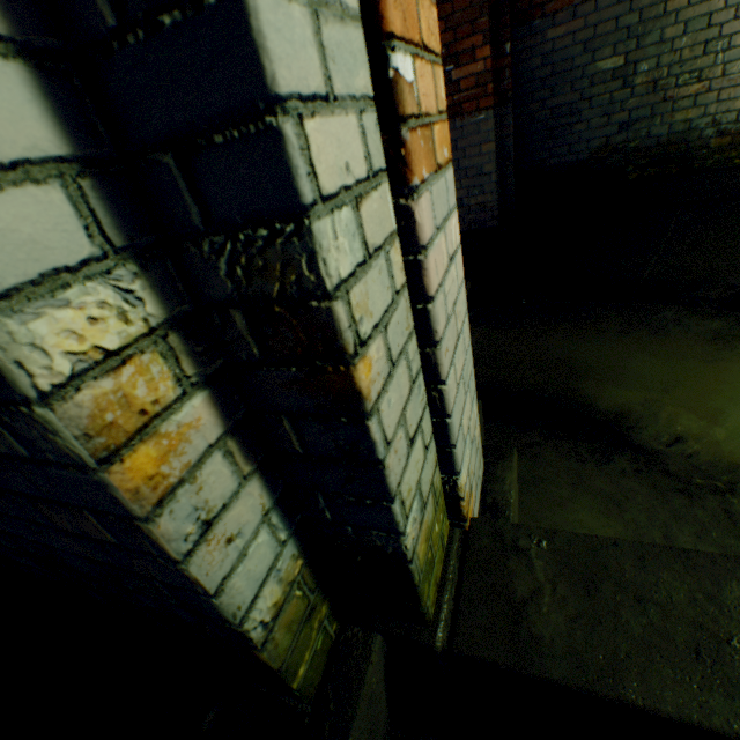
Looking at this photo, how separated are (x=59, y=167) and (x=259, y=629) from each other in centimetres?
71

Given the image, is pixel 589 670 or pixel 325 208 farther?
pixel 589 670

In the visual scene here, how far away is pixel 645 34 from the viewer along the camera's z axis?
3287 millimetres

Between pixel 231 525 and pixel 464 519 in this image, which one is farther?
pixel 464 519

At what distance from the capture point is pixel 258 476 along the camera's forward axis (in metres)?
0.63

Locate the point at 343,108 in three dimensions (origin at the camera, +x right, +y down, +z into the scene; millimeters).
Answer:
(-32, -318, 449)

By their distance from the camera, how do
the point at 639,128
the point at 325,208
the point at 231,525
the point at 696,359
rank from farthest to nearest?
the point at 639,128 > the point at 696,359 > the point at 231,525 > the point at 325,208

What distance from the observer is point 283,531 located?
700 mm

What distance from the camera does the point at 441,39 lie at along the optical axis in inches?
133

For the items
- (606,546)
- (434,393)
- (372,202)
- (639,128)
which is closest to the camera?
(372,202)

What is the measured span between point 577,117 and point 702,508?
401 centimetres

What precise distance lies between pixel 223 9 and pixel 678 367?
3007 millimetres

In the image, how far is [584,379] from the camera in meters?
2.52

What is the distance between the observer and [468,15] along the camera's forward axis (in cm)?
322

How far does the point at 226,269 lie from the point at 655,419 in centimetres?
247

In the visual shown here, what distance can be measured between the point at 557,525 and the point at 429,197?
4.67 feet

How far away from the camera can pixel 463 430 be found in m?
0.97

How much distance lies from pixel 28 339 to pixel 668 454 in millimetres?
2273

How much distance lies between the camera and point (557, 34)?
3545 mm

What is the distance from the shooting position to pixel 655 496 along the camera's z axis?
1.58 meters

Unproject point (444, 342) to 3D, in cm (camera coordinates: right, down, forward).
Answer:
(15, -6, 77)

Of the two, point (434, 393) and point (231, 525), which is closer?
point (231, 525)

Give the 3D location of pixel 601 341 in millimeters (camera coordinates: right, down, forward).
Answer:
(1777, -217, 2836)
